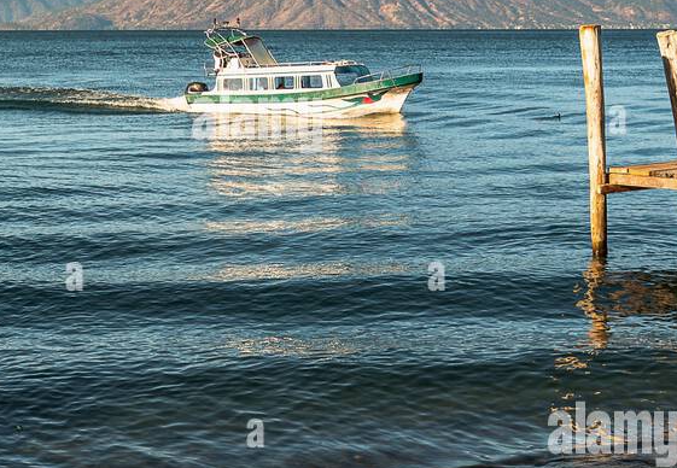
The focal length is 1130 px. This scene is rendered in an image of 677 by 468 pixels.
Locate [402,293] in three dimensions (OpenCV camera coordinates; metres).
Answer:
(1.06, 1.00, 19.23)

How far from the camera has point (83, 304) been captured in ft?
59.7

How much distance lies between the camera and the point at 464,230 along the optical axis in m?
25.0

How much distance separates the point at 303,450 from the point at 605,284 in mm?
9471

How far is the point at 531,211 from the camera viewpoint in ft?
90.1

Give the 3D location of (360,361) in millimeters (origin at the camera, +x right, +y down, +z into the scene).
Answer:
(278, 1692, 15236)

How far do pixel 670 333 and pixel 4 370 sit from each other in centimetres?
947

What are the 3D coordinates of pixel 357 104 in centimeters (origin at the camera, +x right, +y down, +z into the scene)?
(90, -617, 5365)

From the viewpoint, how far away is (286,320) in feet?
57.6

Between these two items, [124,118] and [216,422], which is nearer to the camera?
[216,422]

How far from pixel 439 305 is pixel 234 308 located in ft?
10.8

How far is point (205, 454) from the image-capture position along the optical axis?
11820mm

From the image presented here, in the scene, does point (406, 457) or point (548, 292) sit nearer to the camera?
point (406, 457)

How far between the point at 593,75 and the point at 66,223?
12.3m

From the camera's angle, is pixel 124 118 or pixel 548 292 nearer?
pixel 548 292

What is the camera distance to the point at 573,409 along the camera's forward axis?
1345 cm

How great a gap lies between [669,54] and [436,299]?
7.06m

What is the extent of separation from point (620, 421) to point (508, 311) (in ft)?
16.6

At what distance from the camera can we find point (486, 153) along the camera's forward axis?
41.1 meters

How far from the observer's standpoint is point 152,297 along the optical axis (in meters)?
18.7

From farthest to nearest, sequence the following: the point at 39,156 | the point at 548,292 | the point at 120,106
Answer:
the point at 120,106
the point at 39,156
the point at 548,292

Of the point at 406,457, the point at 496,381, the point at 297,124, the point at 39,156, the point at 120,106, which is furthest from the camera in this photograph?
the point at 120,106

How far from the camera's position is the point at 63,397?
13546mm
